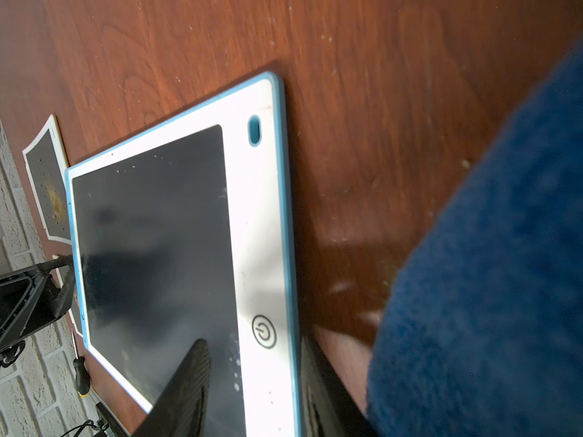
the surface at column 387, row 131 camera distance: 7.5 cm
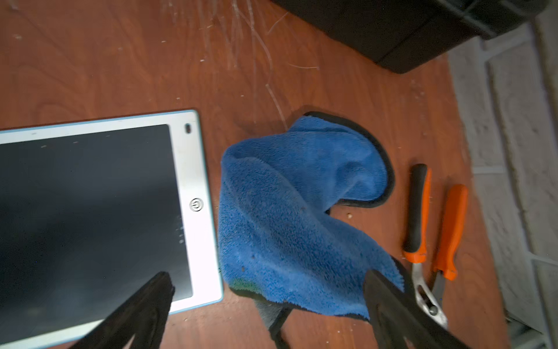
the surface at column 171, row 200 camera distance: 20.0 cm
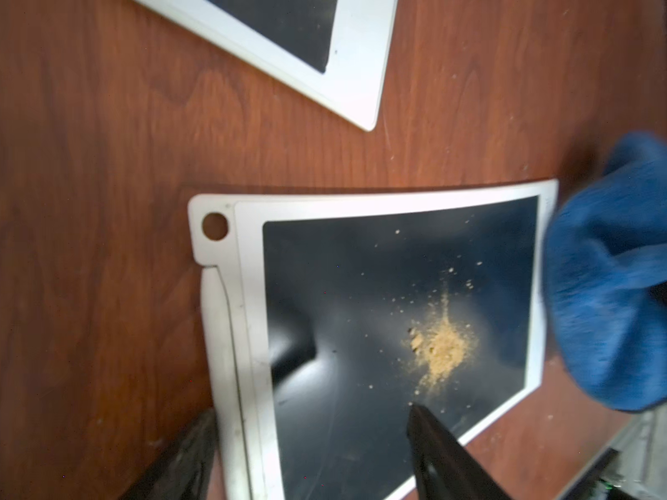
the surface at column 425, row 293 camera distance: 14.7 cm
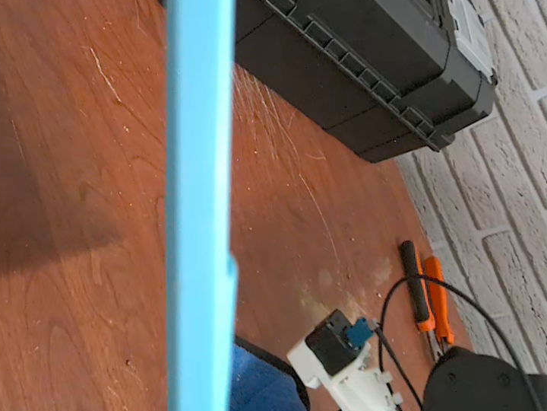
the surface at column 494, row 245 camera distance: 81.5 cm
